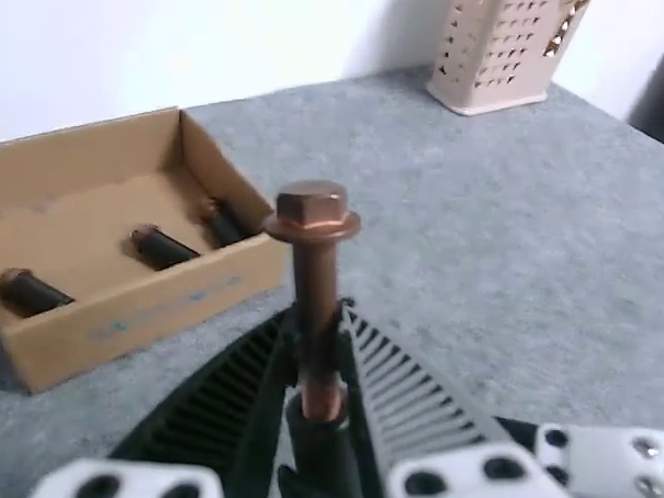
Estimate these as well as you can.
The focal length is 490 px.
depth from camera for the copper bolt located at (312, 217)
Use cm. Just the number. 10.3
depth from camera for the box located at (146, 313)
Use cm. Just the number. 26.2
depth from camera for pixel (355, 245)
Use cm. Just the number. 36.4
